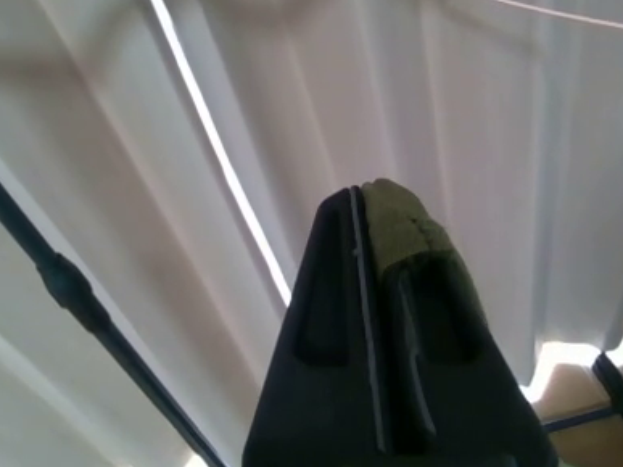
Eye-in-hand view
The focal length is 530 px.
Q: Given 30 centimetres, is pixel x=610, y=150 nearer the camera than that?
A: no
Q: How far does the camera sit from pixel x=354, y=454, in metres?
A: 0.071 metres
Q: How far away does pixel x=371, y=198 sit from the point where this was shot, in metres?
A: 0.120 metres
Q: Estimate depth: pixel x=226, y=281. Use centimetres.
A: 82.0 centimetres
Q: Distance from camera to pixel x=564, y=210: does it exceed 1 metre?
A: no
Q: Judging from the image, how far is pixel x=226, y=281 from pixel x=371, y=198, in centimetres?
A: 71.9 centimetres
